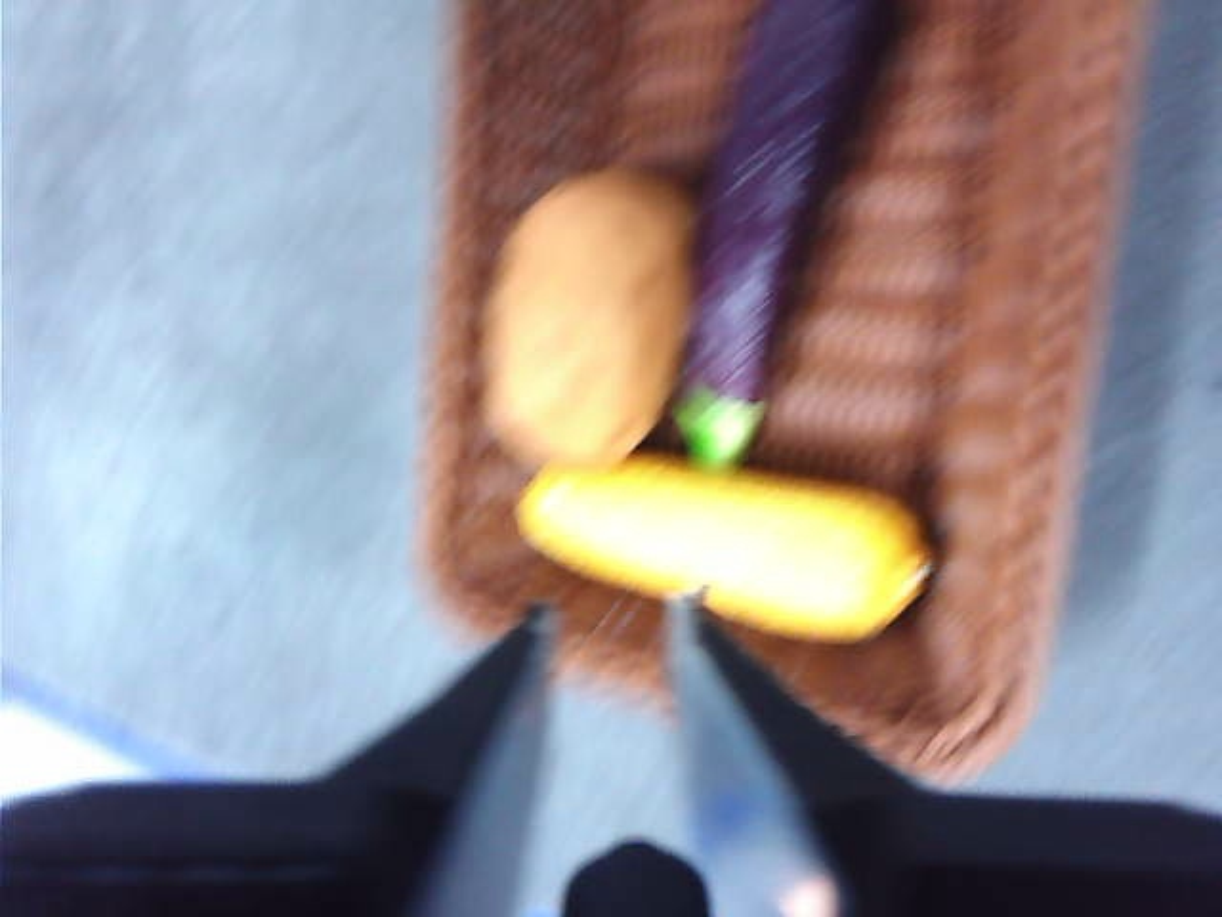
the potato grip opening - 0.066 m
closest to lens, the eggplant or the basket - the basket
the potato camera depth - 0.255 m
